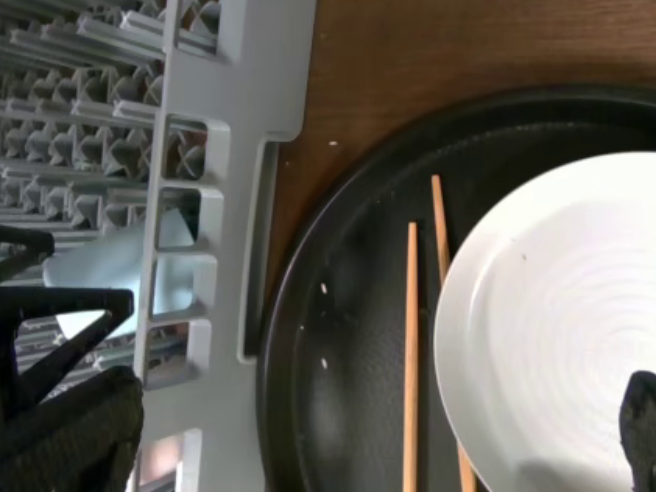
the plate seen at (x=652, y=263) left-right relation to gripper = right
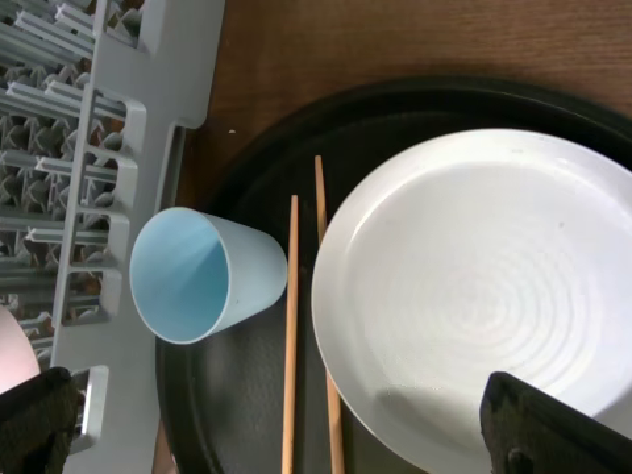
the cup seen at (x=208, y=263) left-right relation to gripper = left
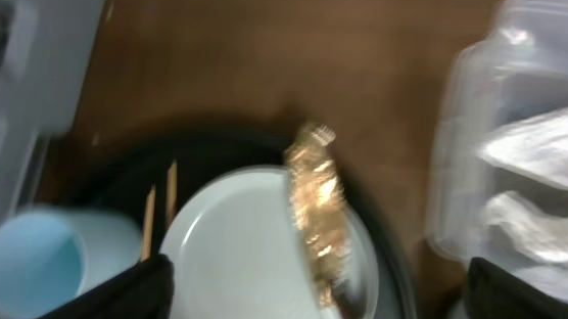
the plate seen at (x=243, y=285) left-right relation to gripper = left
